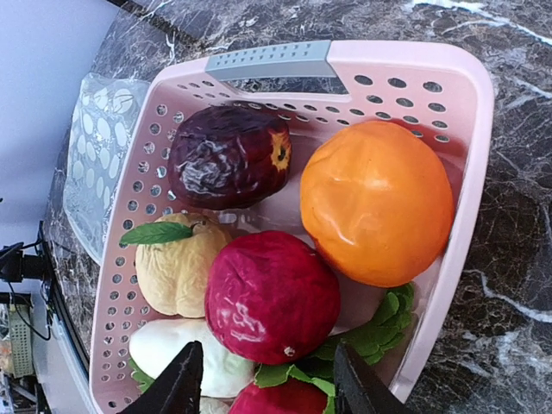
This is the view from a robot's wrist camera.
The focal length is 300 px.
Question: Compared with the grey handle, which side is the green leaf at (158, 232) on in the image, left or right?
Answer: Left.

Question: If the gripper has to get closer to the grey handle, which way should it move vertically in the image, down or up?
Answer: Up.

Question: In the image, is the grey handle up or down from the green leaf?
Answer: Up.

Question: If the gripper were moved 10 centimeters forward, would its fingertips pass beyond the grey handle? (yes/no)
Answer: Yes.

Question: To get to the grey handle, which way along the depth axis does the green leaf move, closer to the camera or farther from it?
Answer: Closer.

